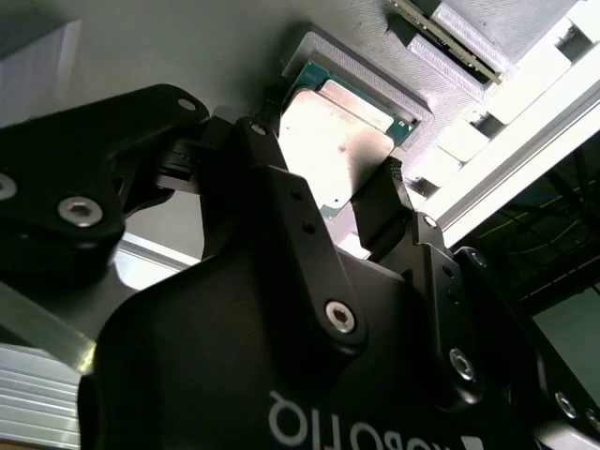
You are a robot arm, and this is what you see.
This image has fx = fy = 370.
What's the distance to the spot at pixel (x=335, y=329) from the camera position? Use a full sentence.
From where the picture was taken, the spot at pixel (x=335, y=329) is about 6.6 centimetres away.
Which is the more distant of the spot at pixel (x=247, y=28) and the spot at pixel (x=457, y=160)? Use a full sentence.
Comparing the spot at pixel (x=457, y=160) and the spot at pixel (x=247, y=28), the more distant object is the spot at pixel (x=457, y=160).
Length of the straight line joining the spot at pixel (x=468, y=26) and the spot at pixel (x=587, y=244)? Use a full sentence.
The direct distance between the spot at pixel (x=468, y=26) and the spot at pixel (x=587, y=244) works out to 162.2 centimetres.
